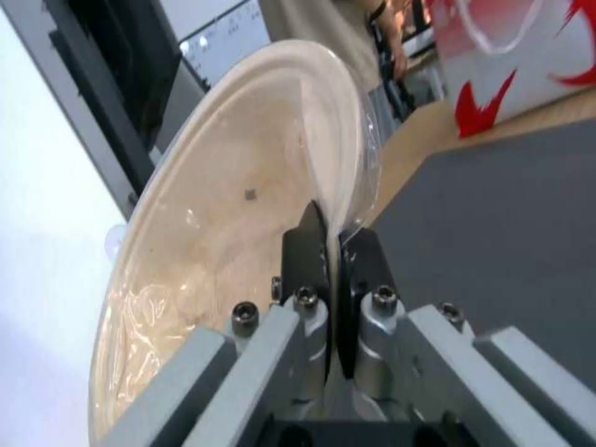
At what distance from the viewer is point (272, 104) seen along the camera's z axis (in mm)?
168

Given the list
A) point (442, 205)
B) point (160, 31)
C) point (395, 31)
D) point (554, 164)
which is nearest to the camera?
point (554, 164)

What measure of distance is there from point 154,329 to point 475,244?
375 millimetres

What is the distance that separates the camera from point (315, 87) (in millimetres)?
145

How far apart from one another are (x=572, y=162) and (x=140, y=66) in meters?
0.763

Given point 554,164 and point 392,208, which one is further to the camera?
point 392,208

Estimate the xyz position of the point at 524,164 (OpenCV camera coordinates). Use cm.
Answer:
(33.4, -6.6, 43.9)

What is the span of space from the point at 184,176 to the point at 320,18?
1.068m

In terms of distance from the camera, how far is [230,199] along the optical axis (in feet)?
0.634

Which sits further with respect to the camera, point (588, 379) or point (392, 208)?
point (392, 208)

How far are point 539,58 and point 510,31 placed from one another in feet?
0.206

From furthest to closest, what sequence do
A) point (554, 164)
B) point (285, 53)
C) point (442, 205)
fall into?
point (442, 205), point (554, 164), point (285, 53)

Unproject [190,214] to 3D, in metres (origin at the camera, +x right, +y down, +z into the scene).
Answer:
(-0.070, -0.005, 0.197)

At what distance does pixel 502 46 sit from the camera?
0.491m

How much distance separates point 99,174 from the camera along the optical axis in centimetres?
59.8

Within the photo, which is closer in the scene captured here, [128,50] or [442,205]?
[442,205]

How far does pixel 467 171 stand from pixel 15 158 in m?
0.800

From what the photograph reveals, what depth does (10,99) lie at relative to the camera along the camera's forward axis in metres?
0.523

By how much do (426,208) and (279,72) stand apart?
1.407 ft

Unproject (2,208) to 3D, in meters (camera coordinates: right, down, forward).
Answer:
(-0.522, -0.020, 0.524)

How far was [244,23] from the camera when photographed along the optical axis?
105.02 inches

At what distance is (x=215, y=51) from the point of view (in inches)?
101.07

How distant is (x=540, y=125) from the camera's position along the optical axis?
0.490 metres
